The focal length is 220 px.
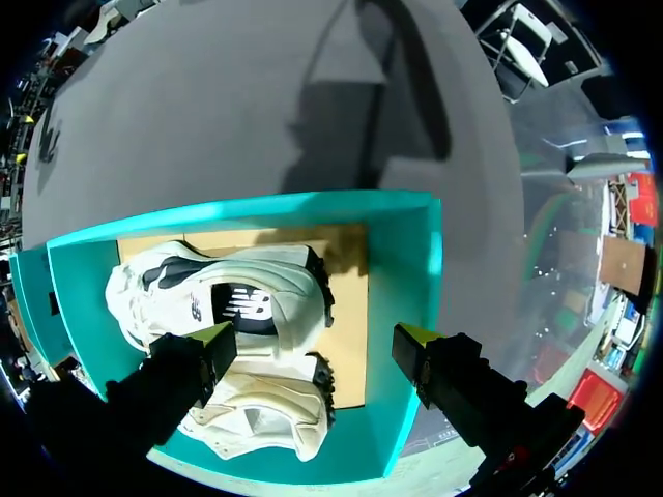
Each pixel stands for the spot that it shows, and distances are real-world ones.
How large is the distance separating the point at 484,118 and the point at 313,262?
1.084 ft

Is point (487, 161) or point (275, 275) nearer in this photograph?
point (275, 275)

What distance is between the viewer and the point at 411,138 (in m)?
0.23

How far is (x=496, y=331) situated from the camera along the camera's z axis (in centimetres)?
27.1

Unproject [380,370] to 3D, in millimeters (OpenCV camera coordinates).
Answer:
(57, 124, 192)

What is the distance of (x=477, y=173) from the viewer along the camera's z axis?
0.23 m

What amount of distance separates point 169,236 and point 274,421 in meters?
0.26

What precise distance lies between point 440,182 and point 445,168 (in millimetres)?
22

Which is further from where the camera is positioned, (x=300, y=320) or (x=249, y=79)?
(x=249, y=79)

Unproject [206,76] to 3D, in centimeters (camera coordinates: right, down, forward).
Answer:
(-16.2, -23.8, 20.1)

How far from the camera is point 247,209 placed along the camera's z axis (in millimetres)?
93

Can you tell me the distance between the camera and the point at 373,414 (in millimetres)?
211

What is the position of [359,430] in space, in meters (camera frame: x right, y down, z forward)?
(0.049, 0.245, 0.215)

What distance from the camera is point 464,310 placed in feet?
0.85

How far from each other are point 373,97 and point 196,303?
28.7cm

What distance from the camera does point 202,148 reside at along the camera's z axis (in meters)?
0.22

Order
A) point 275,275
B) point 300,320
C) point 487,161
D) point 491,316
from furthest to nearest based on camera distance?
point 491,316
point 487,161
point 275,275
point 300,320

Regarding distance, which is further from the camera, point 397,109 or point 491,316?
point 491,316

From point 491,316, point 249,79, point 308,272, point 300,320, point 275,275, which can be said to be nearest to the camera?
point 300,320

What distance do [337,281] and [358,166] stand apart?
0.13 metres

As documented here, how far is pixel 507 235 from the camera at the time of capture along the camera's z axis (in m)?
0.25

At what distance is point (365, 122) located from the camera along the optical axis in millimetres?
222

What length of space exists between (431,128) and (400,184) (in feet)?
0.31
